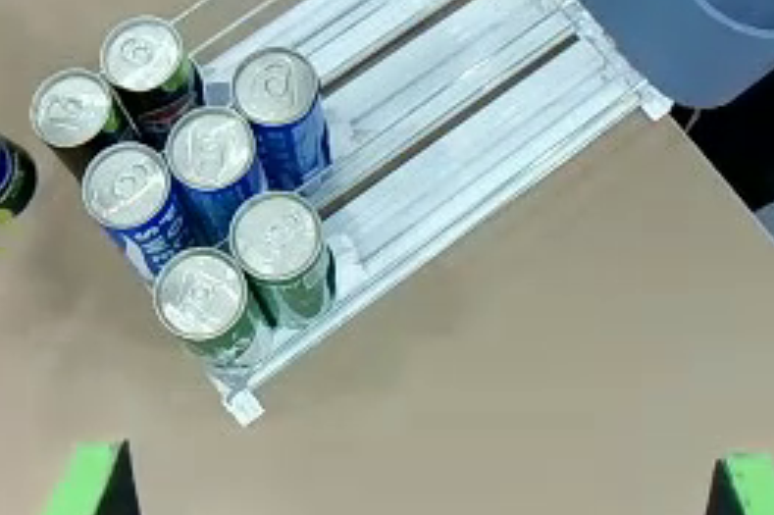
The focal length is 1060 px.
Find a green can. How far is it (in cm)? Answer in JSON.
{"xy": [278, 242], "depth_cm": 57.8}
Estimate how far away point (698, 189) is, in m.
0.736
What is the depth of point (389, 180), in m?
0.734
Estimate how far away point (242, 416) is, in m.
0.678
